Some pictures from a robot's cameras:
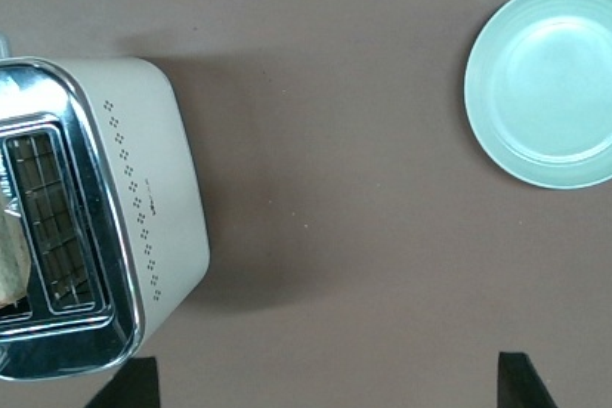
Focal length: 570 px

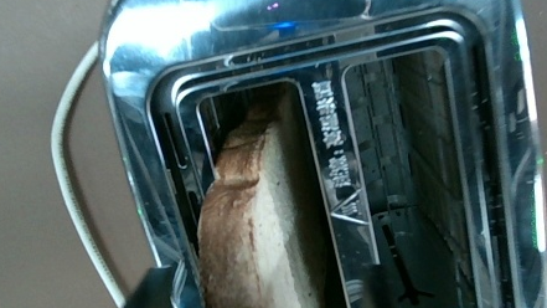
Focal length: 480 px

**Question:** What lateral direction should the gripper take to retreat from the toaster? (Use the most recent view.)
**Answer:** left

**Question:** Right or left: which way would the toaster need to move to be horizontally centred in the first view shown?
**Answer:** right

